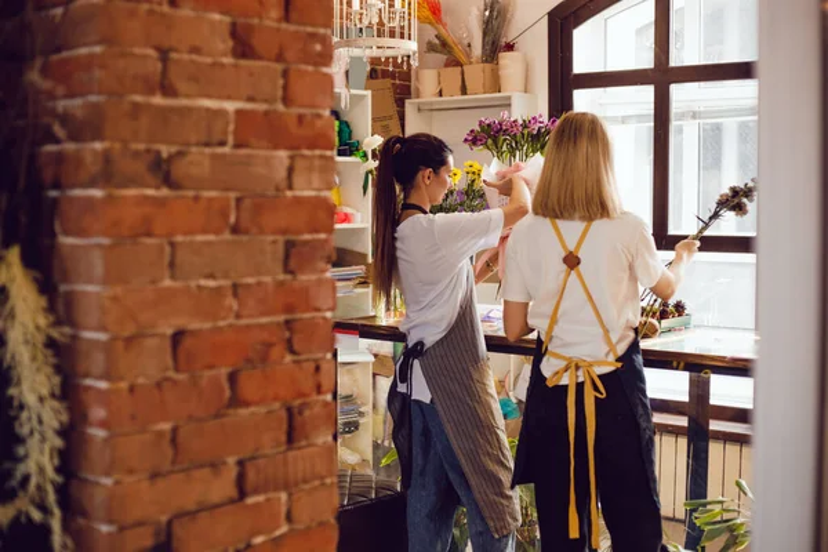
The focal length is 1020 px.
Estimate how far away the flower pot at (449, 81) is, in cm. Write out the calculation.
Edges: (450, 67), (450, 96)
True span ≈ 18.0 cm
Span in the image = 96 - 67 = 29 px
Distance from the camera = focal length · true span / span in the image = 1020 · 18.0 / 29 = 633.1 cm
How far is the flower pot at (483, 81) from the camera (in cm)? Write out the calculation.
Edges: (463, 78), (498, 78)
True span ≈ 20.7 cm
Span in the image = 498 - 463 = 35 px
Distance from the camera = focal length · true span / span in the image = 1020 · 20.7 / 35 = 603.3 cm
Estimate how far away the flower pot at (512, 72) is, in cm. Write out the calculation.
Edges: (512, 51), (512, 92)
True span ≈ 24.2 cm
Span in the image = 92 - 51 = 41 px
Distance from the camera = focal length · true span / span in the image = 1020 · 24.2 / 41 = 602.0 cm
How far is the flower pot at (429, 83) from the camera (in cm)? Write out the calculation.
Edges: (428, 68), (428, 98)
True span ≈ 18.5 cm
Span in the image = 98 - 68 = 30 px
Distance from the camera = focal length · true span / span in the image = 1020 · 18.5 / 30 = 629.0 cm
